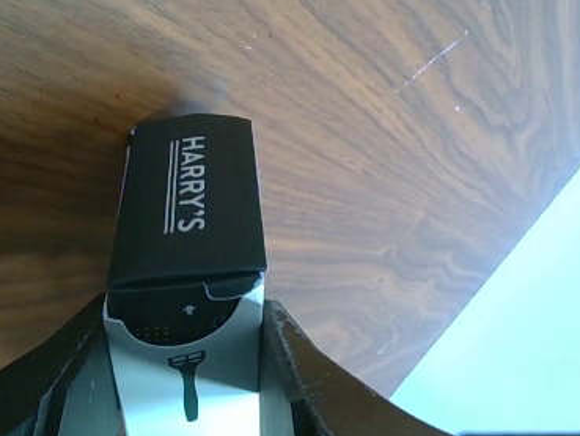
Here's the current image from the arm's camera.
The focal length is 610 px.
Operator: Checking: how far is pixel (175,5) from my camera right now?
1. 279 mm
2. 574 mm
3. 136 mm
Robot: 3.
Operator: In the actual world, pixel (175,51) is how far from pixel (225,161)?
1. 103 mm
2. 191 mm
3. 55 mm
4. 30 mm
Robot: 4.
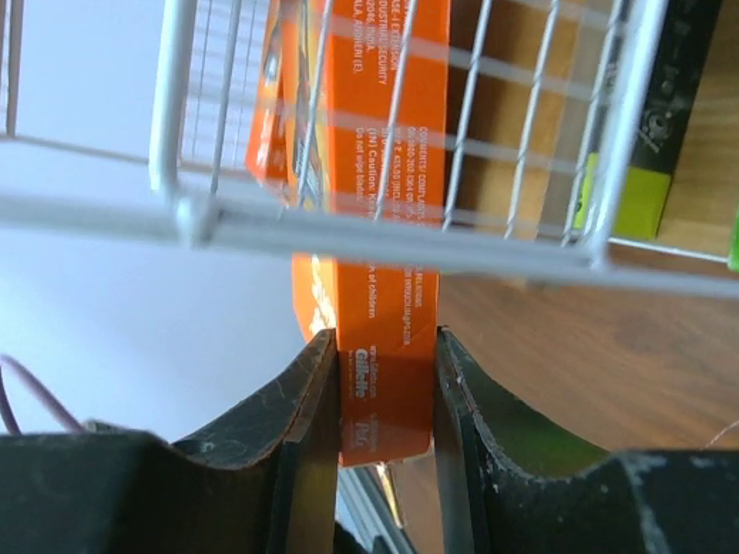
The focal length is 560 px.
Operator: Checking: how far is pixel (158,289) from my camera right now?
1. 798 mm
2. 1449 mm
Robot: 1.
Operator: In the actual world, pixel (677,126) is how far from pixel (479,526)?
1. 359 mm
2. 568 mm
Robot: 1.
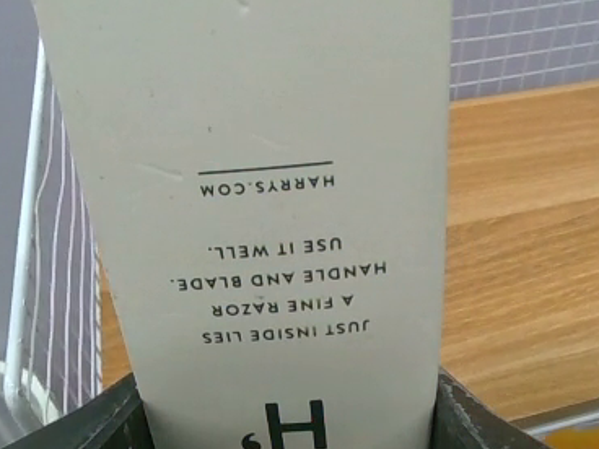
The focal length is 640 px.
Operator: Checking: how far is pixel (476,126) from my camera right now?
1. 327 mm
2. 617 mm
3. 174 mm
4. 92 mm
Robot: 1.
Operator: In the actual world, pixel (565,210) is how far from pixel (476,126)?
1. 74 mm
2. 132 mm
3. 238 mm
Robot: 1.
